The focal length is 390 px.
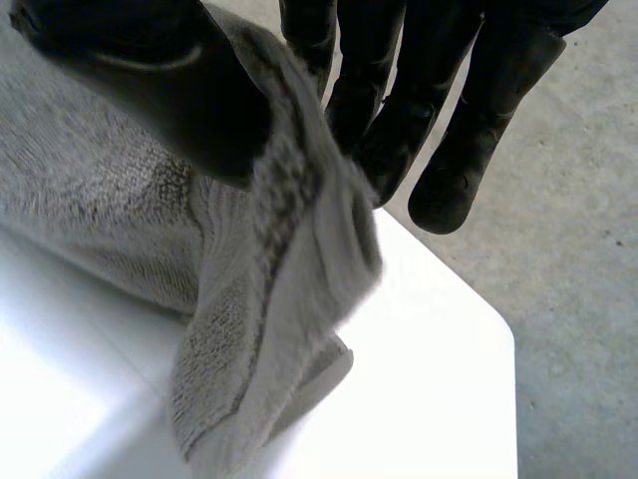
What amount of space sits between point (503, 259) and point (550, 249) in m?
0.071

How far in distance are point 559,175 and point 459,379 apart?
349mm

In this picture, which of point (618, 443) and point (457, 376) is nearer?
point (457, 376)

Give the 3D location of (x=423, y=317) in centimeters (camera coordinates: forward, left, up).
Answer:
(53.2, -14.6, -11.0)

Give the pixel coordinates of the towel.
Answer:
(250, 300)

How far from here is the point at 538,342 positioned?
2.232 ft

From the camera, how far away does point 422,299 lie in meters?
0.566

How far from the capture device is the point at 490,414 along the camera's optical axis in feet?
1.544

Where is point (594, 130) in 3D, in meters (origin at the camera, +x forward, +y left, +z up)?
(0.555, -0.399, 0.151)

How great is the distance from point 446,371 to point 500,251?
0.902 feet

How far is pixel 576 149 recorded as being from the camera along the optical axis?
572mm

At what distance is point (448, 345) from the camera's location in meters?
0.522

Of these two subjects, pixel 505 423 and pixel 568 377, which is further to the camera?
pixel 568 377

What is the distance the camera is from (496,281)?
67.9 cm

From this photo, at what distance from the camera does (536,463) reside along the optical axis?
760mm

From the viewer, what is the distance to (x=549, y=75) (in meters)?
0.557

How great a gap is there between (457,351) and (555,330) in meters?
0.257
